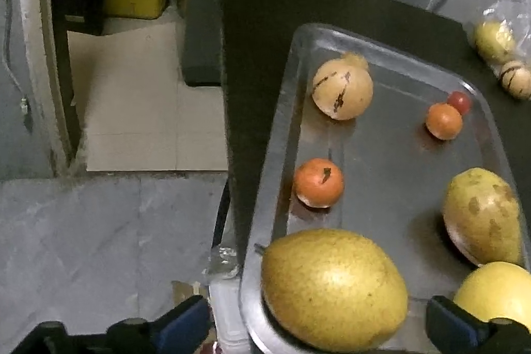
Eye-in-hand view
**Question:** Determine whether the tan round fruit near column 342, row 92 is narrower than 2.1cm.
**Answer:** no

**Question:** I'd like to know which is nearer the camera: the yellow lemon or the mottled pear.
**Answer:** yellow lemon

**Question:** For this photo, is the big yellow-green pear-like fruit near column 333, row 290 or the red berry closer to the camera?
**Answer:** big yellow-green pear-like fruit

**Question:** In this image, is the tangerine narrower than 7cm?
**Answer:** yes

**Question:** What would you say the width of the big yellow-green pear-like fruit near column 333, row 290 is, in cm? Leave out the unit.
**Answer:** 6.7

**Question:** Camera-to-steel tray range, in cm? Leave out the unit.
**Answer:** 23.8

